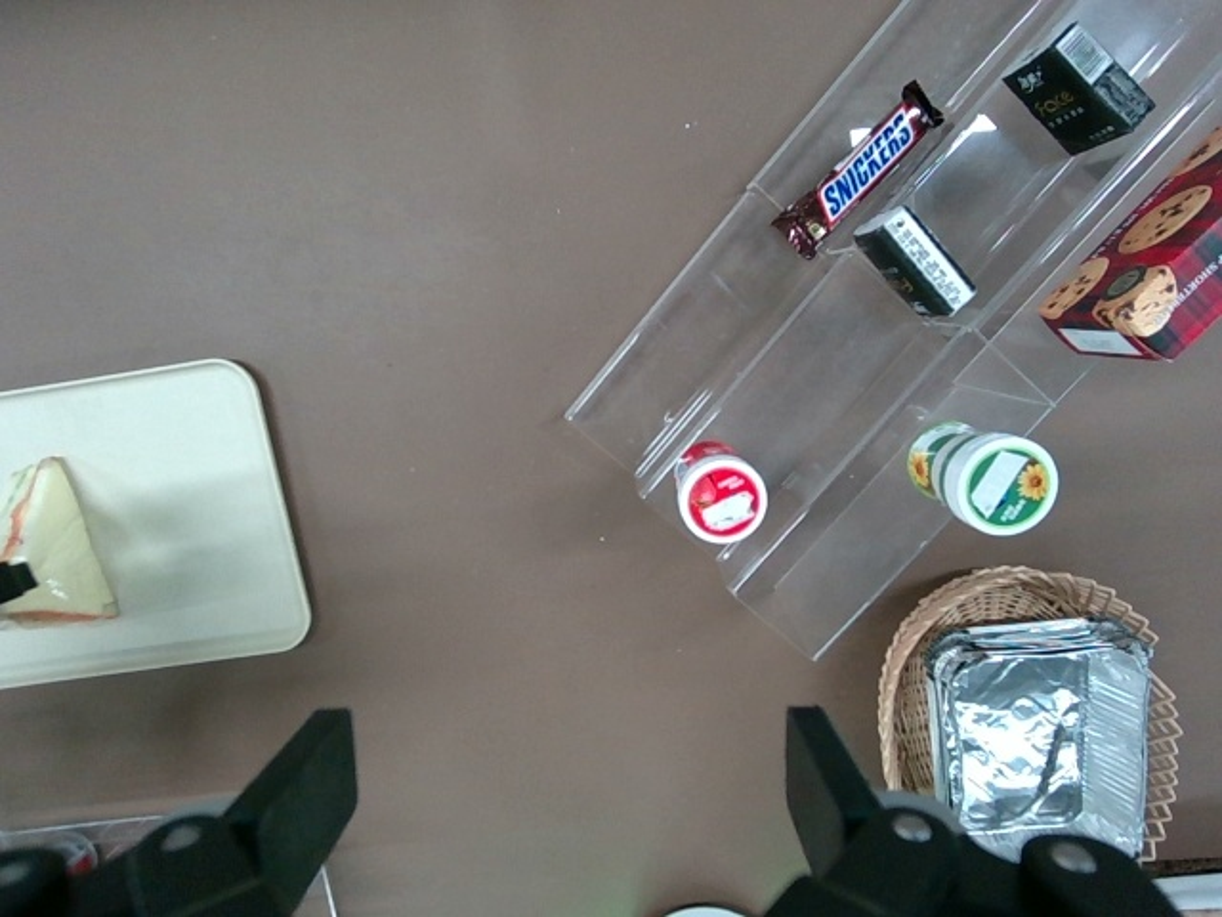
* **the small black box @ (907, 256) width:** 4 centimetres
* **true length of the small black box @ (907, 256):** 7 centimetres
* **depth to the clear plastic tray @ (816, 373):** 61 centimetres
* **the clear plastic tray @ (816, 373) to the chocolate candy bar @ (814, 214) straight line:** 14 centimetres
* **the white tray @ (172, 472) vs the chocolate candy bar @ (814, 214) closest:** the chocolate candy bar
